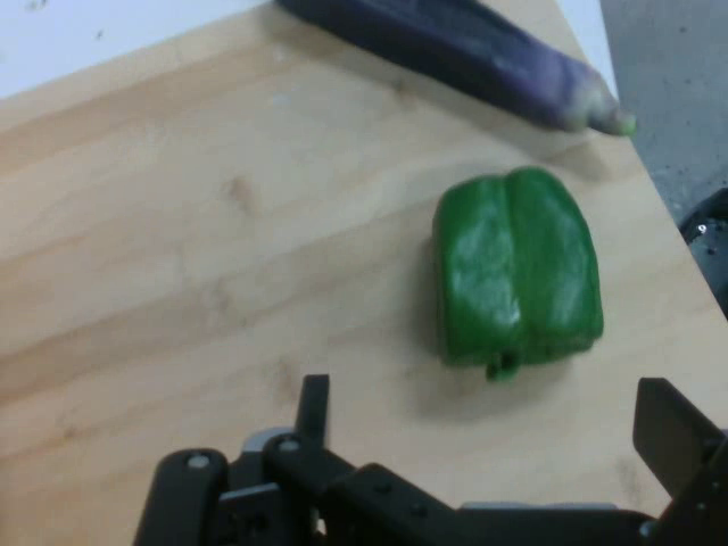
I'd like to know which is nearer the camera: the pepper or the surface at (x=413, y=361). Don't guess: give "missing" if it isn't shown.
pepper
